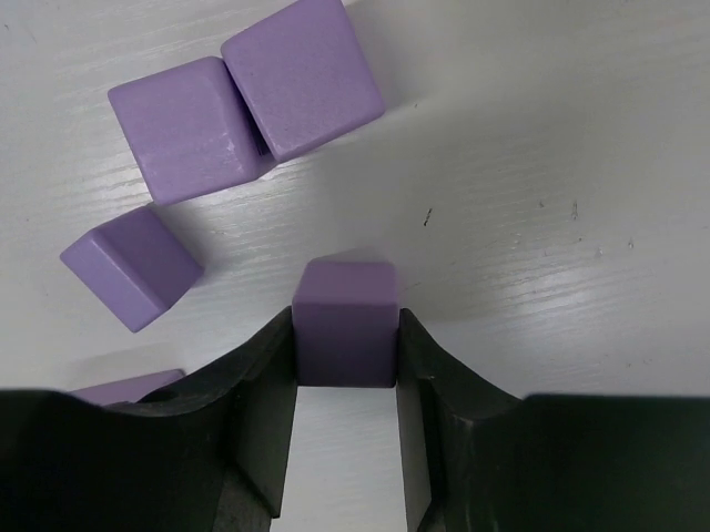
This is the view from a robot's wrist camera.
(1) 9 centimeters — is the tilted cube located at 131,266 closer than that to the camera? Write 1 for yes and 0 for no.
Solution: 0
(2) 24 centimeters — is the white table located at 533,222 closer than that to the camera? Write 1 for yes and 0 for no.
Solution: 1
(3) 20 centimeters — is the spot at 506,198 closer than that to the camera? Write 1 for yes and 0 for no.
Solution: 1
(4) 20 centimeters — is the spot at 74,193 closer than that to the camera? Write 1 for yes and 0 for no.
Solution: 1
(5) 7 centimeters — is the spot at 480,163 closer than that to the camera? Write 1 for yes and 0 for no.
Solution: 0
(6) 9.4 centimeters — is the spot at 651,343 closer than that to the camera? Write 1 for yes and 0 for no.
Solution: 0
